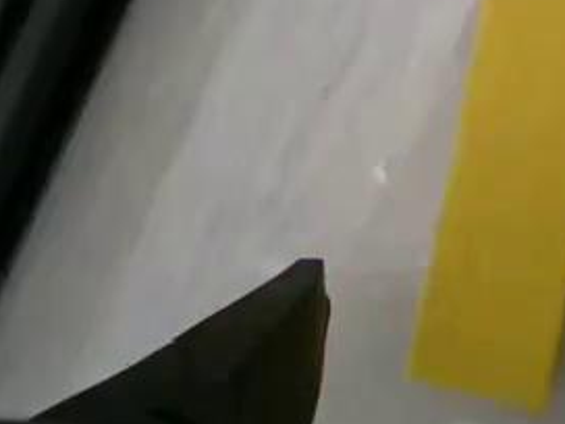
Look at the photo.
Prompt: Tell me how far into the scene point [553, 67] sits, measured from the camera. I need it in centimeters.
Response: approx. 11.0 centimeters

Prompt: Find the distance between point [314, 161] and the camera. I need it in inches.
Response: approx. 5.6 inches

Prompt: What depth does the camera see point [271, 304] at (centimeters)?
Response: approx. 9.0 centimeters

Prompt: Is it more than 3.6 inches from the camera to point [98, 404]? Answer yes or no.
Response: no

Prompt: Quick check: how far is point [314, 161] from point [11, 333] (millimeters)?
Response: approx. 83 millimeters

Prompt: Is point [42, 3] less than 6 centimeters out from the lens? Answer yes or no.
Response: no

